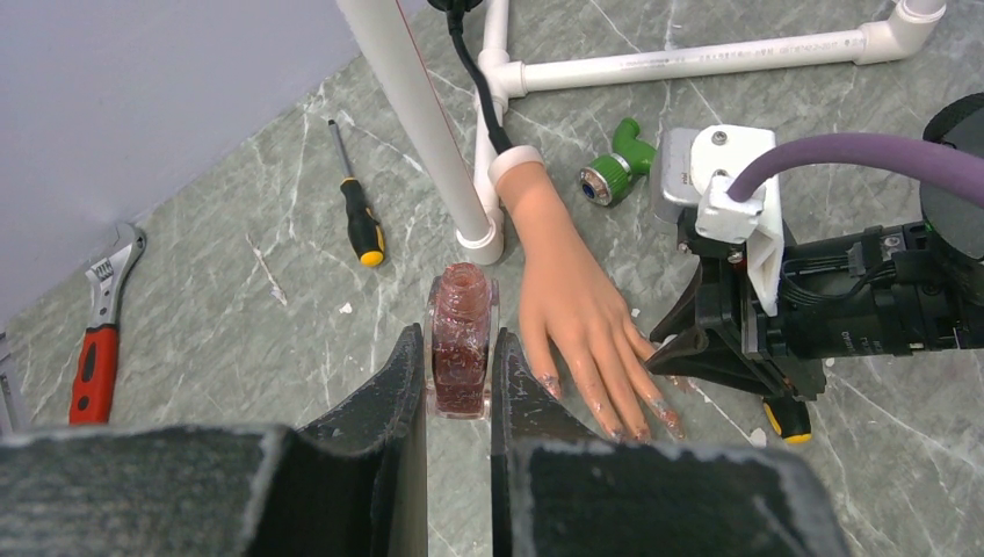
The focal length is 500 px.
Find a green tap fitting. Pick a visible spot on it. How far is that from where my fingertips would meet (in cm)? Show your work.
Where the fingertips would meet: at (470, 340), depth ~ 14.9 cm
Green tap fitting: at (606, 176), depth ~ 42.1 cm
Forward = object depth - fingertip depth = 42.1 - 14.9 = 27.2 cm
Right of the fingertips ~ 10.3 cm
Down from the fingertips ~ -10.5 cm
Total distance = sqrt(forward**2 + right**2 + down**2) = sqrt(27.2**2 + 10.3**2 + (-10.5)**2) = 30.9 cm
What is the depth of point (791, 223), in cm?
41.0
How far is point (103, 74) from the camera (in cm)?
45.9
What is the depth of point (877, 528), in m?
0.031
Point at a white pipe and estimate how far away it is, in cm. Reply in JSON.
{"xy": [446, 161], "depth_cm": 31.5}
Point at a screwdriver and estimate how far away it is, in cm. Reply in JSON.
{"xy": [367, 243], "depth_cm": 46.1}
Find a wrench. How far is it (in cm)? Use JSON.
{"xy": [107, 272], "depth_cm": 53.5}
